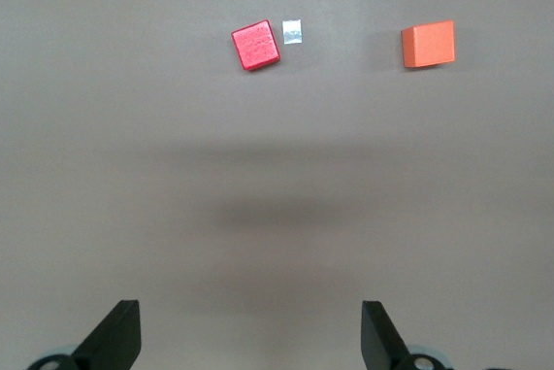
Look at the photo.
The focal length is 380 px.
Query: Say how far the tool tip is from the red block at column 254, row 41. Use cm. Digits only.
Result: 38
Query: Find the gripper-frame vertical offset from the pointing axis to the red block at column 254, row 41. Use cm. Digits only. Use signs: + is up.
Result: 19
